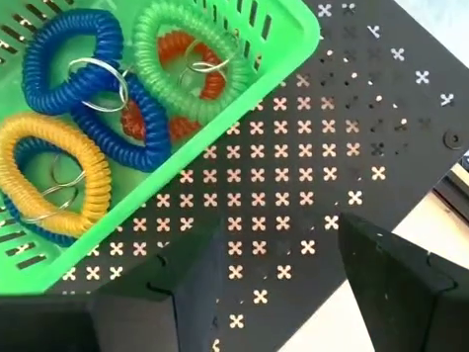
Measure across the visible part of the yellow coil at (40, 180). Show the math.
Real size ~ 4.3 cm
Edges: (16, 205), (85, 136)
Apparent size = sqrt((85 - 16)**2 + (205 - 136)**2) = 98 px
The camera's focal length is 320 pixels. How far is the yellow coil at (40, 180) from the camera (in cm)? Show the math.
Depth = focal length * real size / apparent size = 320 * 4.3 / 98 = 14.0 cm
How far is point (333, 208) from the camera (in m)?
0.152
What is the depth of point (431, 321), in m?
0.061
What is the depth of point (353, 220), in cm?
9.7
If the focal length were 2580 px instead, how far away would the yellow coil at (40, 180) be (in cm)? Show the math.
Depth = focal length * real size / apparent size = 2580 * 4.3 / 98 = 113.2 cm
